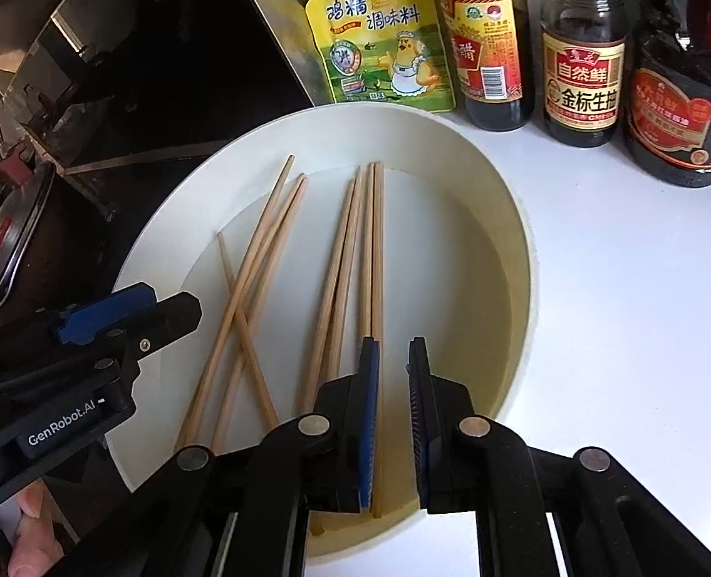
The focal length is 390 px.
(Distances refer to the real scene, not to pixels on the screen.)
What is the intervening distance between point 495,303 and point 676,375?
0.414ft

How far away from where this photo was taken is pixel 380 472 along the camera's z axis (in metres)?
0.19

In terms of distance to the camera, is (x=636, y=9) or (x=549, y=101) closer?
(x=636, y=9)

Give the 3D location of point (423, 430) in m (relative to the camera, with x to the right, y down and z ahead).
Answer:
(0.015, 0.032, 0.081)

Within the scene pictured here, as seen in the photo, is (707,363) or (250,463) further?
(707,363)

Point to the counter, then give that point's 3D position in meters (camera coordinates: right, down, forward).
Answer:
[641,287], at (0.181, 0.002, 0.197)

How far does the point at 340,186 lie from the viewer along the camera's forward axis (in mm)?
293

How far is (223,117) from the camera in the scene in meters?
0.39

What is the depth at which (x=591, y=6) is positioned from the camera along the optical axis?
158 millimetres

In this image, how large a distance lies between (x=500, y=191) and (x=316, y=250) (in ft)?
0.46

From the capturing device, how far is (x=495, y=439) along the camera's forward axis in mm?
72

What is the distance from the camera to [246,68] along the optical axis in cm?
31.3

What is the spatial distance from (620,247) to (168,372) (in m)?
0.34

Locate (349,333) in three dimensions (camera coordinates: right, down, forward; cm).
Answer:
(-0.4, 2.7, 23.5)

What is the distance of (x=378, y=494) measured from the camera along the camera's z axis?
18.2cm

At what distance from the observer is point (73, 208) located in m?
0.30

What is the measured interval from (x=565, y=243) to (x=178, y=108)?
44.1 centimetres

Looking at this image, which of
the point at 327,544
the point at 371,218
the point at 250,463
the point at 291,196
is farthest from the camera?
the point at 291,196
